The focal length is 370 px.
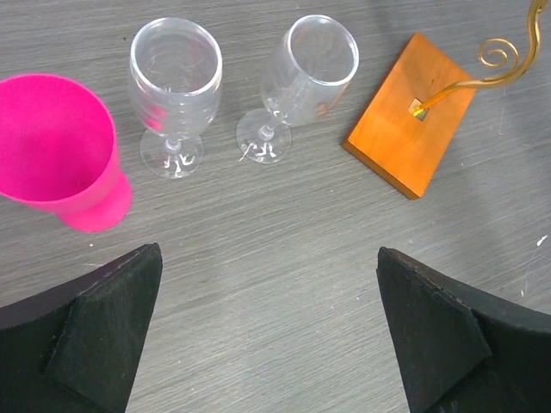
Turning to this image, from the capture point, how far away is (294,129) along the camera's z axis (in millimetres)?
458

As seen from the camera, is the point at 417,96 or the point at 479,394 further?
the point at 417,96

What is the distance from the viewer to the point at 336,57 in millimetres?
294

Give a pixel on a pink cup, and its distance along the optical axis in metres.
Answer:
(38, 143), 0.276 metres

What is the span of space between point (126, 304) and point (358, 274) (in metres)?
0.36

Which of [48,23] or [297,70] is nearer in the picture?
[297,70]

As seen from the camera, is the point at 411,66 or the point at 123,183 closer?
the point at 123,183

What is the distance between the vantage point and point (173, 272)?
38.4 cm

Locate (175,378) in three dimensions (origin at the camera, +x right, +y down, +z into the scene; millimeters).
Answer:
(-99, 170, 365)

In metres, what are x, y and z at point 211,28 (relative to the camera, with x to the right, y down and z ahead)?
(-0.079, -0.218, 0.454)

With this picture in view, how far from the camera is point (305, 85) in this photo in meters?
0.28

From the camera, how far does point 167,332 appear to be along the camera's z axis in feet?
1.22

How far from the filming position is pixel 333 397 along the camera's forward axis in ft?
1.33

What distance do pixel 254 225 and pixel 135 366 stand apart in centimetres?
29.8

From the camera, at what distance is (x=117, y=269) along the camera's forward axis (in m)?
0.11

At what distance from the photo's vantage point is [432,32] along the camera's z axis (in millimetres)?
558

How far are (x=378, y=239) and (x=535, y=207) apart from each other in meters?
0.27

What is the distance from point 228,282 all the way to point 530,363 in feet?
1.16
